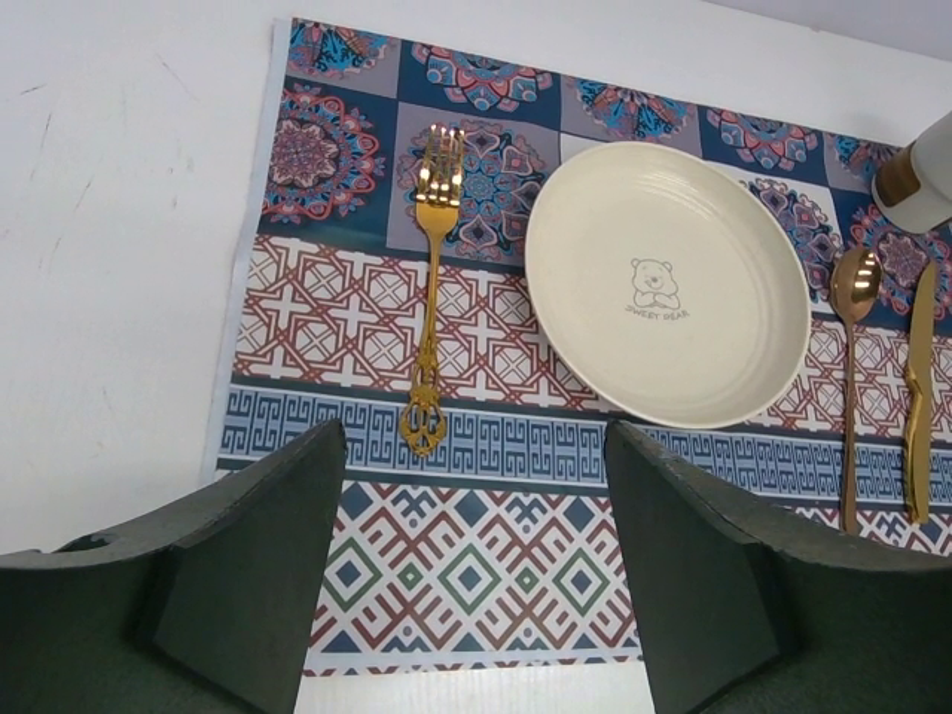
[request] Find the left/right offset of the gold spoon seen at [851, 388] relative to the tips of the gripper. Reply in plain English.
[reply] Probably 25.9 cm right.
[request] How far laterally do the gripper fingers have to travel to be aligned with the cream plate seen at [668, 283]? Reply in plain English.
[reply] Roughly 12.8 cm right for the cream plate seen at [668, 283].
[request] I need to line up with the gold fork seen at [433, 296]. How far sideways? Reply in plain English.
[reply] 2.6 cm left to line up with the gold fork seen at [433, 296].
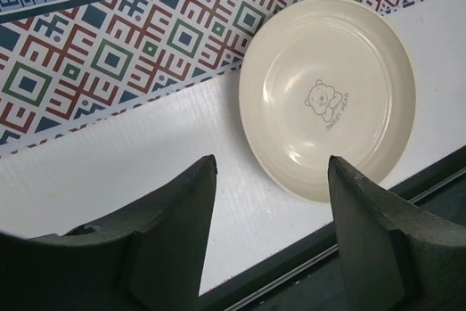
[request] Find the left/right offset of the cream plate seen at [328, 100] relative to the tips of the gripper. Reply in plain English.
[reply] Probably 5.5 cm right.
